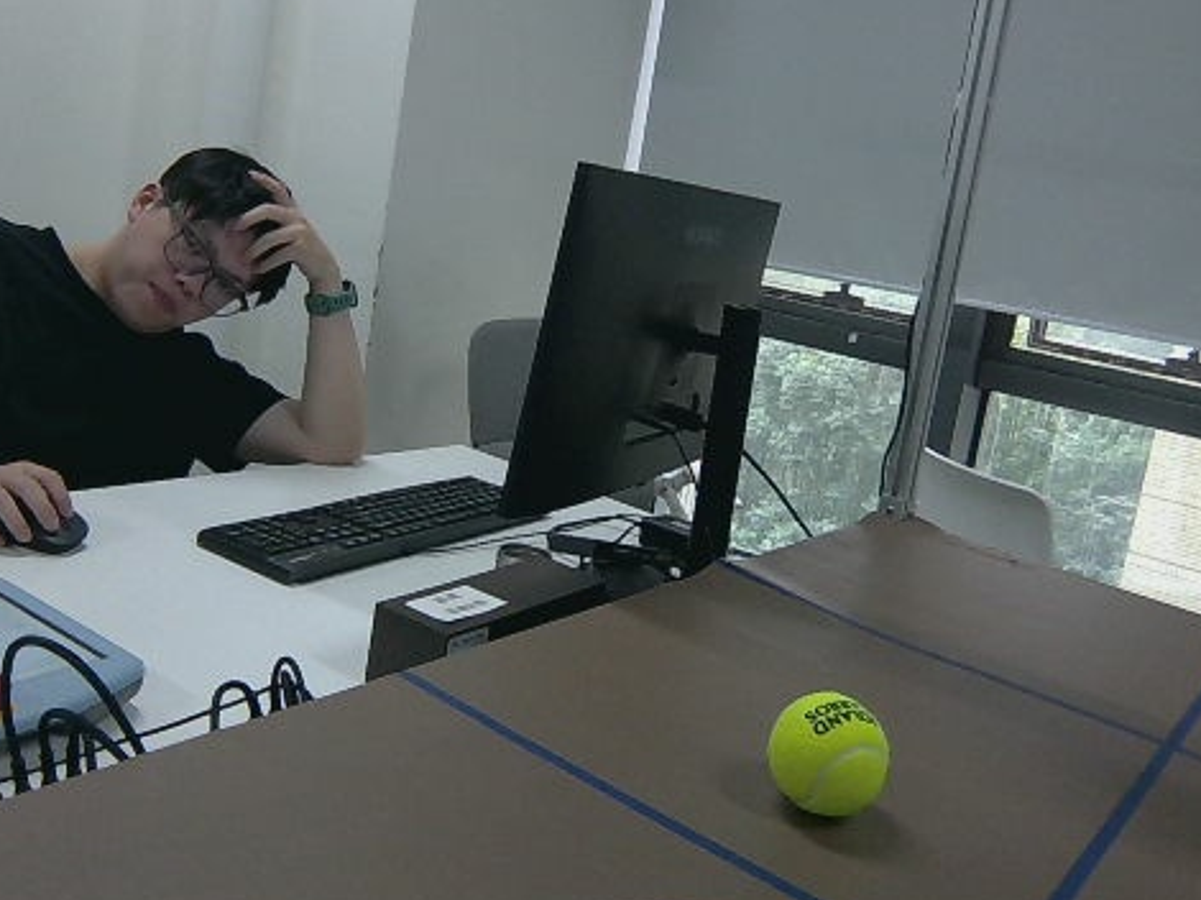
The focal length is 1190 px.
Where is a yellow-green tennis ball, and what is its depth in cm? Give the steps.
Location: (826, 745)
Edge pixels: (785, 710), (873, 798)
Span in pixels = sqrt((873 - 785)^2 + (798 - 710)^2) = 124 px
Actual span ≈ 6.7 cm
Distance = focal length * actual span / span in pixels = 1190 * 6.7 / 124 = 64.3 cm
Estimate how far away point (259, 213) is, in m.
1.348
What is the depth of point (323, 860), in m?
0.563
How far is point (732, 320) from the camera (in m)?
1.195
